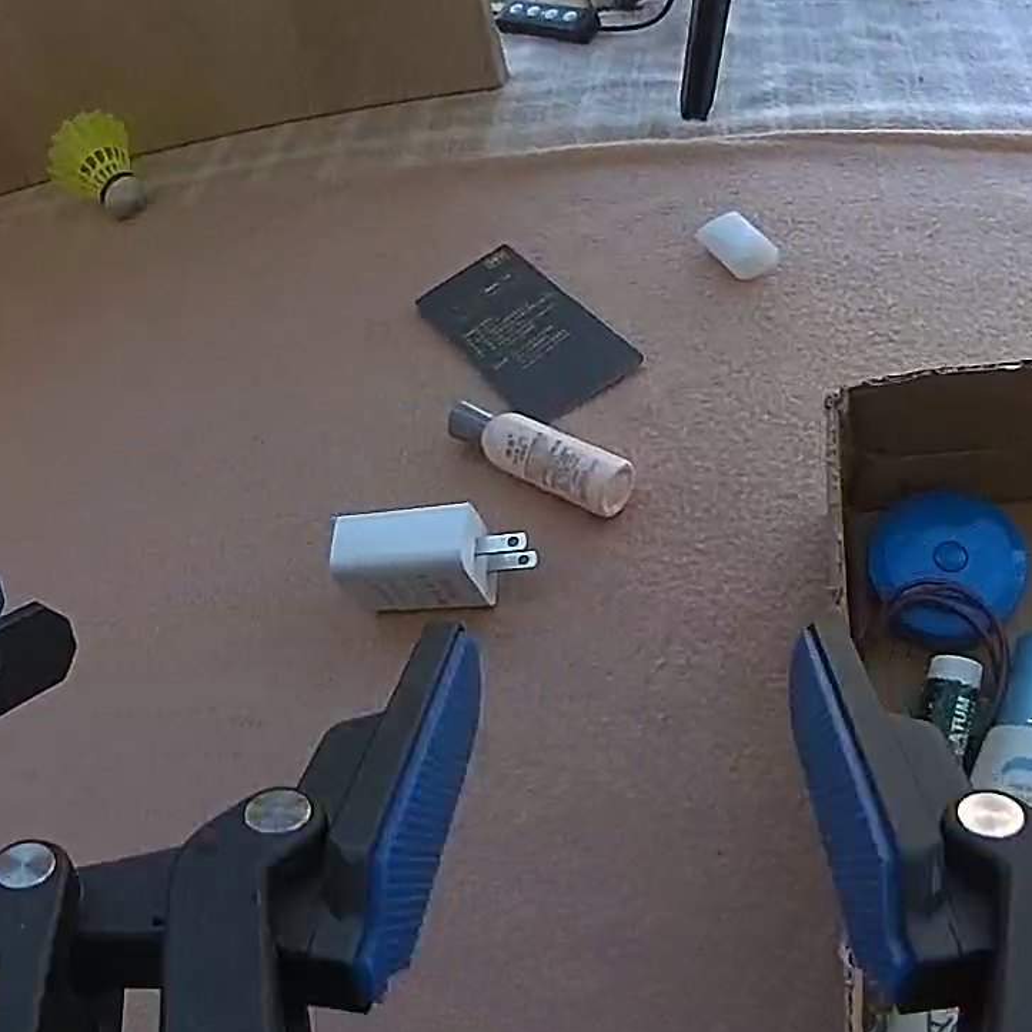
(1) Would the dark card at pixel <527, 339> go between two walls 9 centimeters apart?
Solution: Yes
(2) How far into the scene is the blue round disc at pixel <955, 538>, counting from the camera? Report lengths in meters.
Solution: Around 0.248 meters
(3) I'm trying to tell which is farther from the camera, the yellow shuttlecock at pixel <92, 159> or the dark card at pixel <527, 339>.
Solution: The yellow shuttlecock
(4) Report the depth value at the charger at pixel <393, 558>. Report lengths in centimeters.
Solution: Around 26.2 centimeters
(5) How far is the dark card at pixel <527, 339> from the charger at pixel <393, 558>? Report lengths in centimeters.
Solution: Around 11.9 centimeters
